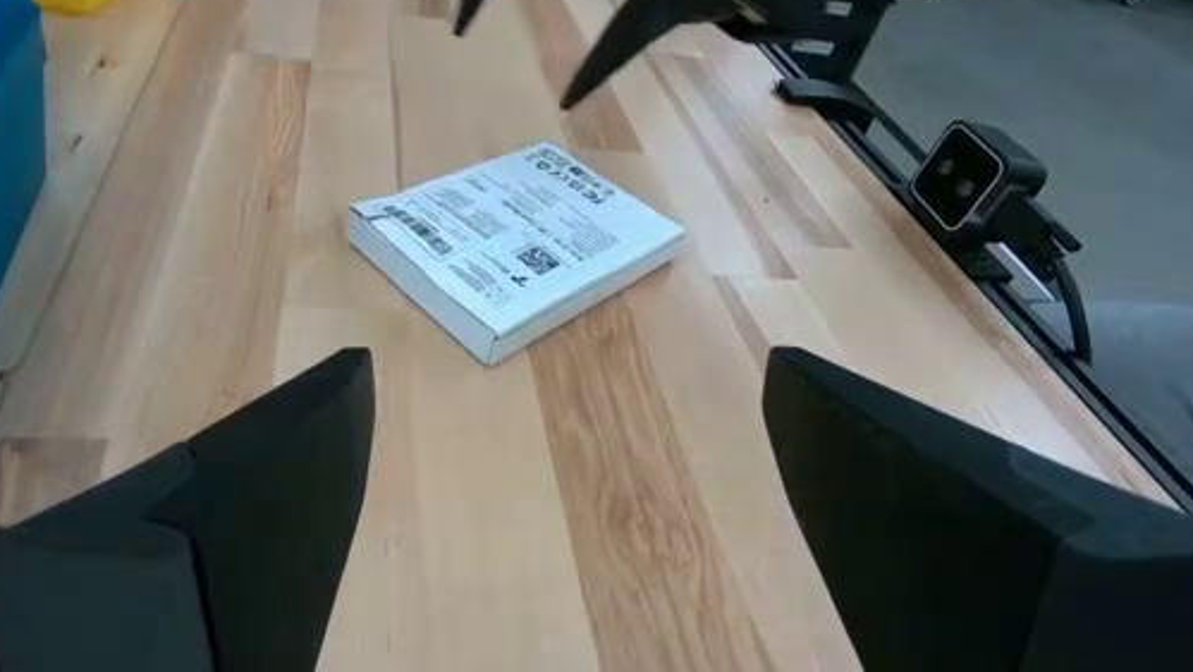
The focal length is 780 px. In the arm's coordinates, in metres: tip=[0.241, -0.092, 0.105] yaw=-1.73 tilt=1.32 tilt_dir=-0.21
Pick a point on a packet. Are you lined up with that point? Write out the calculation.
Packet: pixel (515, 242)
Spot straight below the gripper: below the picture
Error right in the picture ≈ 0.013 m
Error up in the picture ≈ 0.194 m
Picture right, in the arm's axes = (cos(yaw), sin(yaw)) = (cos(-1.73), sin(-1.73)) = (-0.159, -0.987)
Picture up, in the arm's axes = (-sin(yaw), cos(yaw)) = (0.987, -0.159)
Move = error right × picture right + error up × picture up = 0.013 × (-0.159, -0.987) + 0.194 × (0.987, -0.159) = (0.189, -0.044) m
New position = tip + move = (0.241, -0.092) + (0.189, -0.044) = (0.430, -0.136) m
Distance to move = √(0.189² + (-0.044)²) = 0.194 m
Lined up (within 0.02 m)? 0.194 ≥ 0.02, so no
